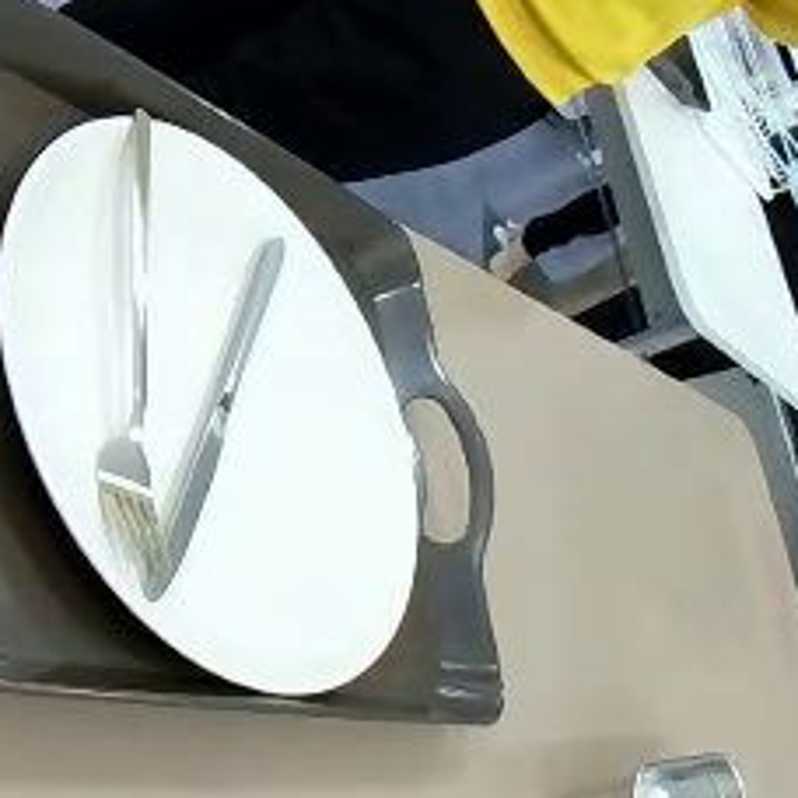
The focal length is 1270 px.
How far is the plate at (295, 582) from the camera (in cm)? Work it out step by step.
Physical size: about 24.9 cm
Opposite edges: (71, 135), (343, 680)
Size in pixels = sqrt((343 - 71)^2 + (680 - 135)^2) = 609 px
Depth = focal length * physical size / size in pixels = 1270 * 24.9 / 609 = 51.9 cm
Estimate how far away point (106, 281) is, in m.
0.485
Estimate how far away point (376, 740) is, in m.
0.570
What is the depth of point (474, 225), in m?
3.137
